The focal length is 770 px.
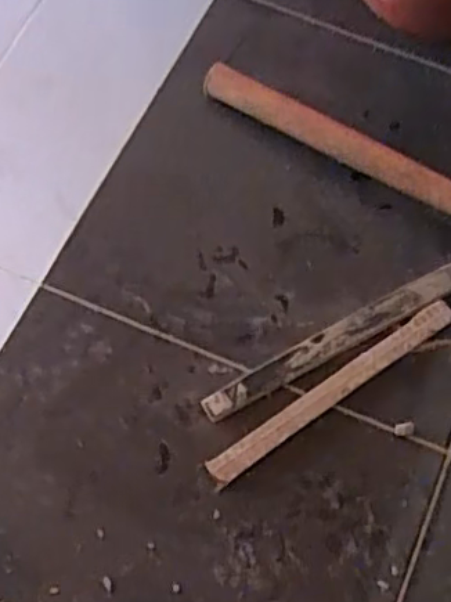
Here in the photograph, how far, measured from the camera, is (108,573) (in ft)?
1.491

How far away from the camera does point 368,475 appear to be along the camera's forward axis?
47.9 centimetres

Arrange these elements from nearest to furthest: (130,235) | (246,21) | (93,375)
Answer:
(93,375) → (130,235) → (246,21)

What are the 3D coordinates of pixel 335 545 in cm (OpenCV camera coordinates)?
(6.7, 15.0, 46.0)

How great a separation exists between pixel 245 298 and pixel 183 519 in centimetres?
15.6

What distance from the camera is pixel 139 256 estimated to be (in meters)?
0.555

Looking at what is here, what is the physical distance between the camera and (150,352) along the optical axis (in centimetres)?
52.1

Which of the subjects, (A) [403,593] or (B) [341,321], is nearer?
(A) [403,593]

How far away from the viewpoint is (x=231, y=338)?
52.3cm

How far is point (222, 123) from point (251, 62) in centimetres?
6.0

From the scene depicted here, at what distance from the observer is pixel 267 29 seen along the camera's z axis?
643mm

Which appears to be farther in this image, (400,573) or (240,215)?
(240,215)

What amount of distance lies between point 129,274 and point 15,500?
0.169 meters

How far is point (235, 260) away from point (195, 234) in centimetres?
3.5

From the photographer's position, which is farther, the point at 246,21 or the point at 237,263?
the point at 246,21

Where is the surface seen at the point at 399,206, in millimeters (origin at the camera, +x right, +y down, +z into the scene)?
(124, -67, 553)

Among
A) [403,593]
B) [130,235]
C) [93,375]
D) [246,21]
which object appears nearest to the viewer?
[403,593]

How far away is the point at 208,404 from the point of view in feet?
1.638

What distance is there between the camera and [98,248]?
558 millimetres

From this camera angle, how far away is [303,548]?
460mm

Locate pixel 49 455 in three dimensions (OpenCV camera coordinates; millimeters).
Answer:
(-111, 98, 488)

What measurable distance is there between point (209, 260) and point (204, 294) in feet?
0.092

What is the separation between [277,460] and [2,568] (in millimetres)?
178
